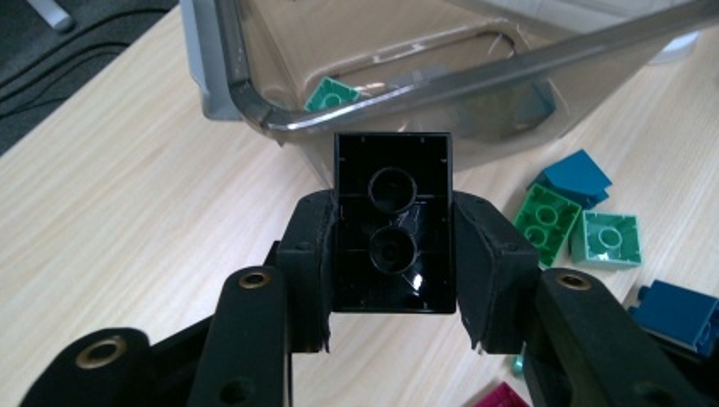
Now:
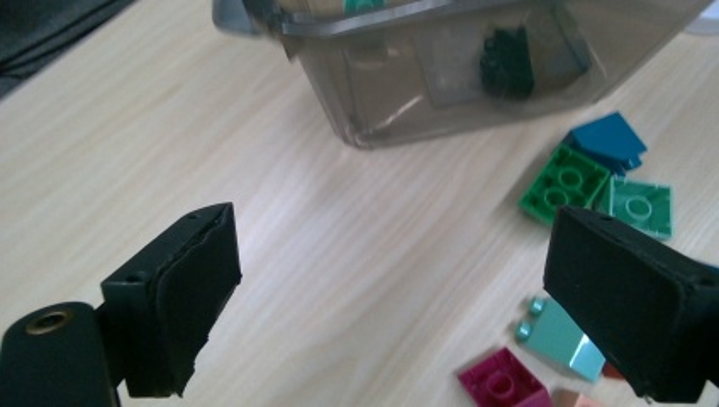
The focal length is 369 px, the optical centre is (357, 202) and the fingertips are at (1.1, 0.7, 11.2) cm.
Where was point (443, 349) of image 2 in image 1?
[446, 389]
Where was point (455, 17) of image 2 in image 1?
[432, 107]
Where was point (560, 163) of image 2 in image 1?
[536, 201]
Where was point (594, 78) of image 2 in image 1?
[560, 116]
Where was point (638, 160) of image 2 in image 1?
[605, 193]
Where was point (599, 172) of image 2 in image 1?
[572, 207]
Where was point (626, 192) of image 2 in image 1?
[597, 222]
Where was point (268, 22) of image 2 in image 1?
[260, 123]
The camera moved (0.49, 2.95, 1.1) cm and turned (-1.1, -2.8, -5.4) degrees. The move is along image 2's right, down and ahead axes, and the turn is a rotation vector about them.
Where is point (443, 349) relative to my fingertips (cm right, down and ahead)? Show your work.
In image 1: (446, 389)
Lens distortion: small
Corrected for the turn = (446, 389) rotated by (1.1, 2.8, 5.4) degrees = (447, 391)
Disparity in y = 391 - 349 = 42 px
Pixels from centre = 391 - 202 = 189 px
Depth = (focal length * move down - pixels from centre * move ahead) / disparity = (369 * 2.95 - 189 * 1.1) / 42 = (1088.55 - 207.9) / 42 = 880.65 / 42 = 21.0 cm
Right of the camera = (x - centre x) * depth / focal length = (443 - 357) * 21.0 / 369 = 4.9 cm
Down from the camera = (y - centre y) * depth / focal length = (349 - 202) * 21.0 / 369 = 8.4 cm
Offset = (right, down, depth) - fingertips = (4.9, 8.4, 21.0) - (1.1, 0.7, 11.2) = (3.8, 7.7, 9.8) cm
Between the fingers? no
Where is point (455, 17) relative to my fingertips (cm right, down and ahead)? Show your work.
In image 1: (432, 107)
Lens distortion: small
Corrected for the turn = (432, 107) rotated by (1.1, 2.8, 5.4) degrees = (461, 107)
Disparity in y = 107 - 17 = 90 px
Pixels from centre = 107 - 202 = -95 px
Depth = (focal length * move down - pixels from centre * move ahead) / disparity = (369 * 2.95 - (-95) * 1.1) / 90 = (1088.55 - (-104.5)) / 90 = 1193.05 / 90 = 13.3 cm
Right of the camera = (x - centre x) * depth / focal length = (455 - 357) * 13.3 / 369 = 3.5 cm
Down from the camera = (y - centre y) * depth / focal length = (17 - 202) * 13.3 / 369 = -6.7 cm
Offset = (right, down, depth) - fingertips = (3.5, -6.7, 13.3) - (1.1, 0.7, 11.2) = (2.4, -7.4, 2.1) cm
Between the fingers? no
